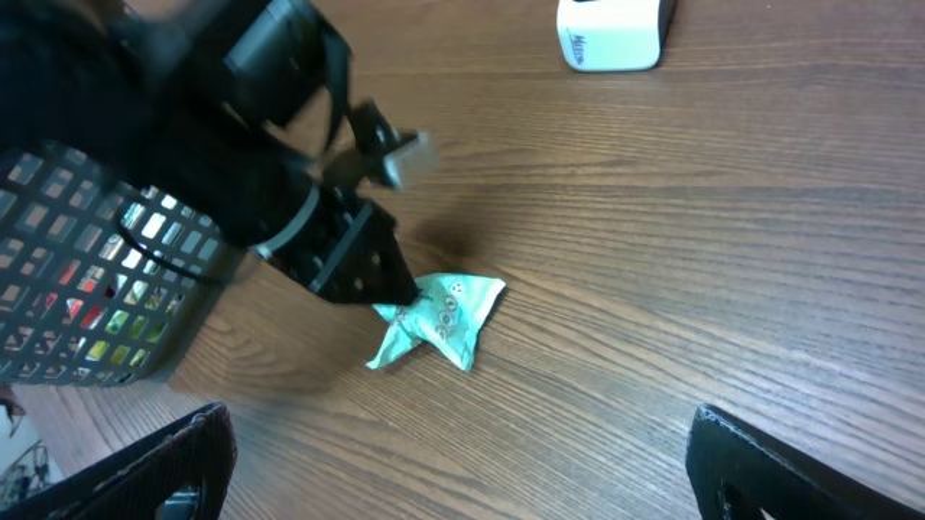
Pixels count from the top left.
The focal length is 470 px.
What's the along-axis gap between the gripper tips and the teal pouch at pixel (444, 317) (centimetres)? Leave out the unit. 26.6
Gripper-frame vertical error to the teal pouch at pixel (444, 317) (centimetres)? down: 13.8
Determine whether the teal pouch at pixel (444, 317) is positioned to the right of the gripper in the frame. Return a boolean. False
